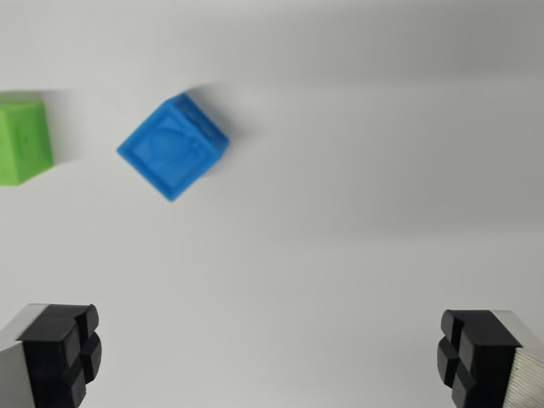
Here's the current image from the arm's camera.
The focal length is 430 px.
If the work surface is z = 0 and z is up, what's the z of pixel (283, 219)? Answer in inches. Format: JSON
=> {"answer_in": 0.0}
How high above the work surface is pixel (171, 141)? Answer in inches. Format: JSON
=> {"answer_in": 2.0}
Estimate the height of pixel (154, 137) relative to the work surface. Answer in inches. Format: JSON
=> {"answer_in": 2.0}
